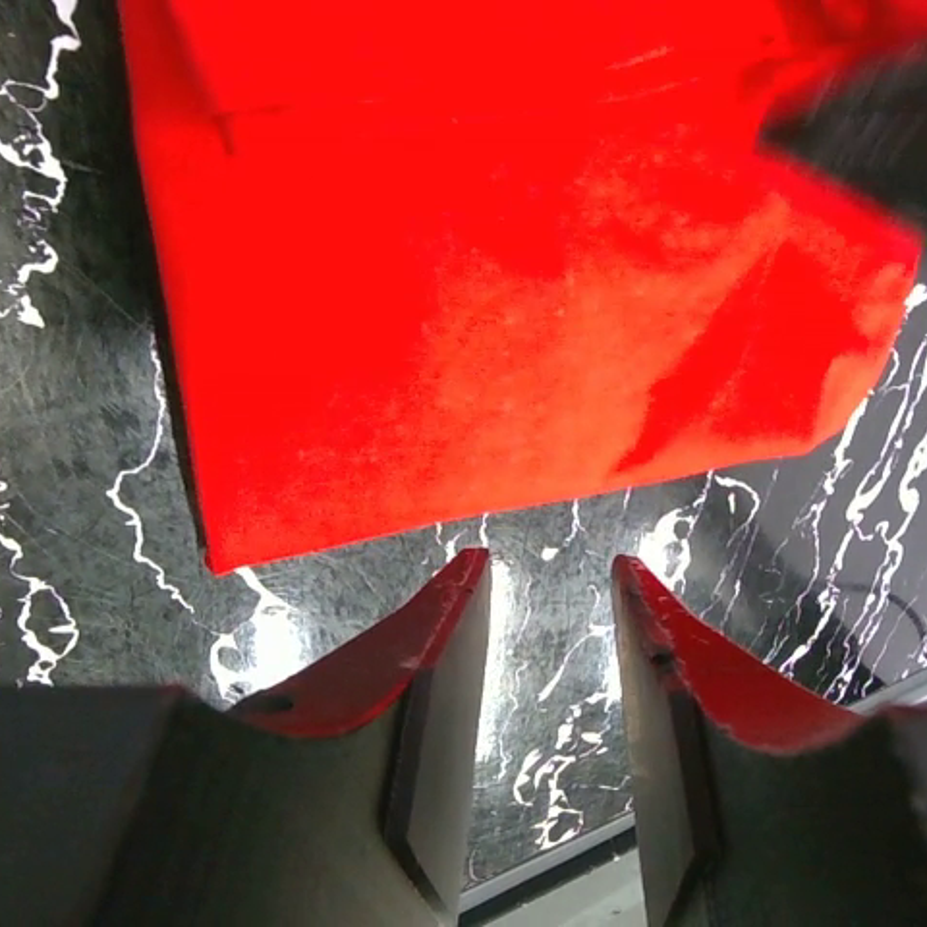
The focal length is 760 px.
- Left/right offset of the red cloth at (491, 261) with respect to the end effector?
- Left: 1.6cm
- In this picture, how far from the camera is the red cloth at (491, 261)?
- 18.8cm
